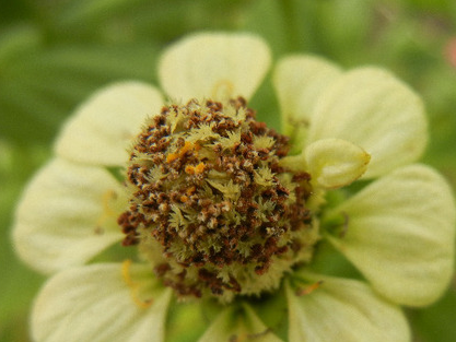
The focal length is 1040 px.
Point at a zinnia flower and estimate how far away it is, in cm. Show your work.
Pixel: (236, 233)
Endpoints: (33, 266), (449, 190)
Size in pixels = √((449 − 33)² + (266 − 190)²) = 423 px
Physical size ≈ 3.3 cm
Distance = focal length × physical size ÷ size in pixels = 1040 × 3.3 ÷ 423 = 8.1 cm
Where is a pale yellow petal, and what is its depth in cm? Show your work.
Pixel: (401, 234)
Endpoints: (393, 172), (411, 305)
Size in pixels = √((411 − 393)² + (305 − 172)²) = 134 px
Physical size ≈ 1.0 cm
Distance = focal length × physical size ÷ size in pixels = 1040 × 1.0 ÷ 134 = 7.8 cm
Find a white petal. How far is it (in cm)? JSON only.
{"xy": [101, 328], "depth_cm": 8.0}
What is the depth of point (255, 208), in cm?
7.7
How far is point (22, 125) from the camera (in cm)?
10.8
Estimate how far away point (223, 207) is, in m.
0.08
